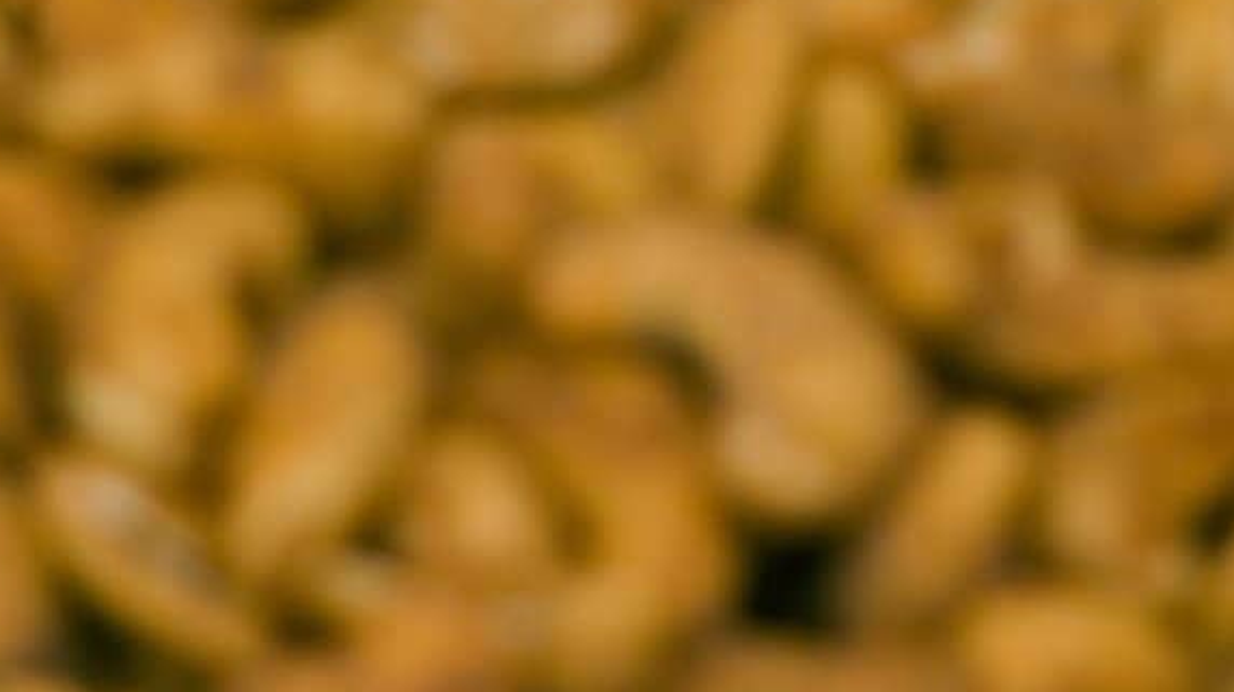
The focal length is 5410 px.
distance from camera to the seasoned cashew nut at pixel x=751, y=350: 31cm
